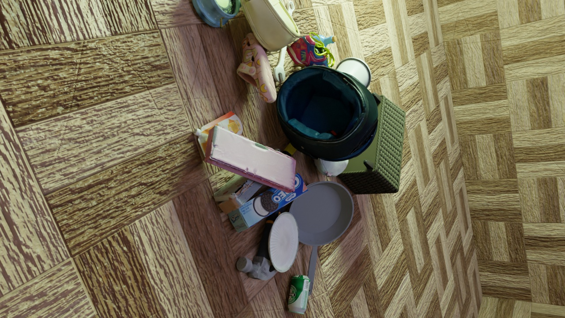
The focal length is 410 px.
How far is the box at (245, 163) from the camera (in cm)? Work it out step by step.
Edges: (207, 142), (295, 177)
Physical size across the view ~ 21.6 cm
Apparent size = sqrt((295 - 207)**2 + (177 - 142)**2) = 95 px
Distance from the camera = focal length * physical size / apparent size = 410 * 21.6 / 95 = 93.2 cm
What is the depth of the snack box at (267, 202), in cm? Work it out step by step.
Edges: (231, 224), (303, 181)
Physical size across the view ~ 21.1 cm
Apparent size = sqrt((303 - 231)**2 + (224 - 181)**2) = 84 px
Distance from the camera = focal length * physical size / apparent size = 410 * 21.1 / 84 = 103.0 cm
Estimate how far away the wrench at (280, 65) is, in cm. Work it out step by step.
Edges: (289, 1), (278, 83)
Physical size across the view ~ 24.4 cm
Apparent size = sqrt((289 - 278)**2 + (83 - 1)**2) = 83 px
Distance from the camera = focal length * physical size / apparent size = 410 * 24.4 / 83 = 120.5 cm
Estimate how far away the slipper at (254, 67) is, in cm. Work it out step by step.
Edges: (247, 33), (269, 103)
Physical size across the view ~ 18.2 cm
Apparent size = sqrt((269 - 247)**2 + (103 - 33)**2) = 73 px
Distance from the camera = focal length * physical size / apparent size = 410 * 18.2 / 73 = 102.2 cm
